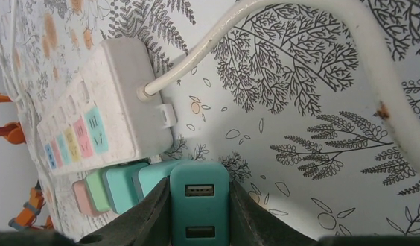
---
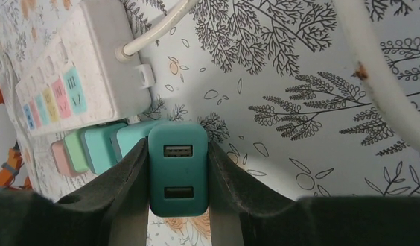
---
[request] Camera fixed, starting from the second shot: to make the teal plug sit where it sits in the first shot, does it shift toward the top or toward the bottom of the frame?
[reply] toward the bottom
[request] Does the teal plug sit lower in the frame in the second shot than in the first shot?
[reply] no
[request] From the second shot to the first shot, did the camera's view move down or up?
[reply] up
